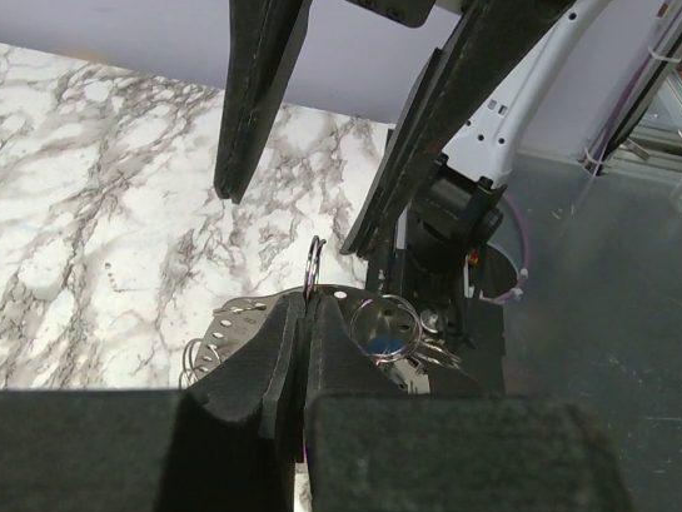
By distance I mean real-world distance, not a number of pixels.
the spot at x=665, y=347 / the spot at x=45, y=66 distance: 921 millimetres
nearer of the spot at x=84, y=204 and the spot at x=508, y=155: the spot at x=508, y=155
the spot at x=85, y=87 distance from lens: 708 millimetres
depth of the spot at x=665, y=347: 556 millimetres
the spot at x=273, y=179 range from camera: 638 millimetres
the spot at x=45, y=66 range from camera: 726 millimetres
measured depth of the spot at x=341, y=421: 33 millimetres
